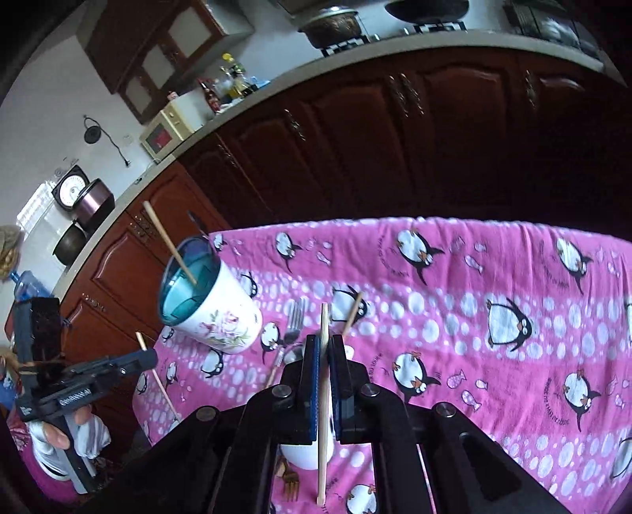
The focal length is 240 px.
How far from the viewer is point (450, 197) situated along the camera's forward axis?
810 mm

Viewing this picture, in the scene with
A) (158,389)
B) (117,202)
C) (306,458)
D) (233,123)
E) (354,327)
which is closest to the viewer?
(306,458)

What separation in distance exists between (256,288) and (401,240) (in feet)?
0.803

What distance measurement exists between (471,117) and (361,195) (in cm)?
56.4

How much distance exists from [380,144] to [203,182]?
0.994m

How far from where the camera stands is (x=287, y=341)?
310mm

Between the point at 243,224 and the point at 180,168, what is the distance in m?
0.537

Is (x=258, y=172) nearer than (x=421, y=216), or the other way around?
(x=421, y=216)

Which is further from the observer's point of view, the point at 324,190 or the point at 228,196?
the point at 228,196

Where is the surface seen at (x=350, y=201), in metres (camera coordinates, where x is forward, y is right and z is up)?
(1.029, 0.142, 0.349)

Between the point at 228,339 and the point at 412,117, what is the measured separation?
2.628ft

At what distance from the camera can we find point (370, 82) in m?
0.561

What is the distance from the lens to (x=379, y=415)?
6.7 centimetres

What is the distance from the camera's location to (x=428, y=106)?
559 millimetres

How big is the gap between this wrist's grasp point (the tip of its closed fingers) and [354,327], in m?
0.159

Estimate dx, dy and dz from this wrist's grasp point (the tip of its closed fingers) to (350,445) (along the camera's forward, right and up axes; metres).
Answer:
(0.067, 0.030, -0.123)

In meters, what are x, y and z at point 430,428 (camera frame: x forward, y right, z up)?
(0.062, 0.036, -0.048)

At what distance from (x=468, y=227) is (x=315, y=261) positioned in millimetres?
203

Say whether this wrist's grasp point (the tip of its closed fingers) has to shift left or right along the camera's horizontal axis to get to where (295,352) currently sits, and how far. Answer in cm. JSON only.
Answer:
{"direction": "left", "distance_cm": 3.0}

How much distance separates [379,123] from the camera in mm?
681

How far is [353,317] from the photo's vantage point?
28.9 cm

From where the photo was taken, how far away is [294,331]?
0.316 meters

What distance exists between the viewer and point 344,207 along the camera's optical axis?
3.529 ft

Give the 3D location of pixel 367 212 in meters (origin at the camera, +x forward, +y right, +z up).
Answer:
(1.054, 0.223, 0.305)

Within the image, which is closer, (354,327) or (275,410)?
(275,410)

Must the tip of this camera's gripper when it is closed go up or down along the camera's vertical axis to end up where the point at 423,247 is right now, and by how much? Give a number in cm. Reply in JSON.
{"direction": "up", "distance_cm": 7.3}

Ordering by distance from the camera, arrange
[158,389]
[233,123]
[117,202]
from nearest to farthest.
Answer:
[158,389] → [233,123] → [117,202]
